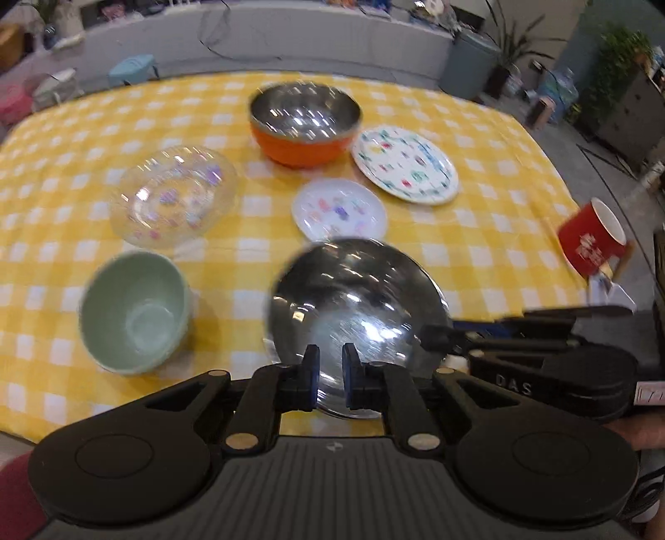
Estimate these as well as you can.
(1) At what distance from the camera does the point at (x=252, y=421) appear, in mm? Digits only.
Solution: 67
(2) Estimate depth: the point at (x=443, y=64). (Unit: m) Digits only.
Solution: 1.373
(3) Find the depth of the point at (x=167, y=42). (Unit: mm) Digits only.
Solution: 1068
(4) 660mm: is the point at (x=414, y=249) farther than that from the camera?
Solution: nope
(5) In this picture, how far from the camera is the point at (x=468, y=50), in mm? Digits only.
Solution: 1146
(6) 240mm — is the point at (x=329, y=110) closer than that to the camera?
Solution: nope
